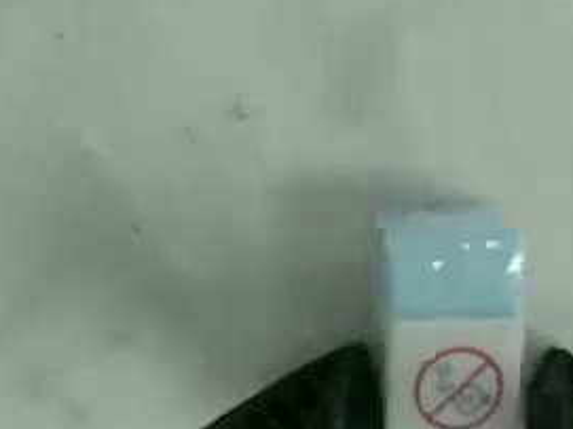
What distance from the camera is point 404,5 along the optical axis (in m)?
0.124

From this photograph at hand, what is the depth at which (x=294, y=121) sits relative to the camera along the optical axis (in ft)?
0.425

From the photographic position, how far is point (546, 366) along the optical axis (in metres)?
0.123

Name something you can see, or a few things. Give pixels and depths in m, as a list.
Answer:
- stationery block (451, 353): 0.113 m

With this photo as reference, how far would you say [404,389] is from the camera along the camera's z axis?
0.376ft

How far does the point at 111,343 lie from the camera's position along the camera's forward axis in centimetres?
14.0

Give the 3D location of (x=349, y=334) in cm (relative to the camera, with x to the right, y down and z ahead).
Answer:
(0.9, 1.7, 13.8)

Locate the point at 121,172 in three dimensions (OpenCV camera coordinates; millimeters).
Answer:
(-22, -6, 132)

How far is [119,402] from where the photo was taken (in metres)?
0.142

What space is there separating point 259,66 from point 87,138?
0.024 m

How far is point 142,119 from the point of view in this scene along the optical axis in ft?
0.427

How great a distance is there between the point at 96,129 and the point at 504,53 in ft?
0.180

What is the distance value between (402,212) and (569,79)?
1.13 inches

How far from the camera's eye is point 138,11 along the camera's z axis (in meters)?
0.126
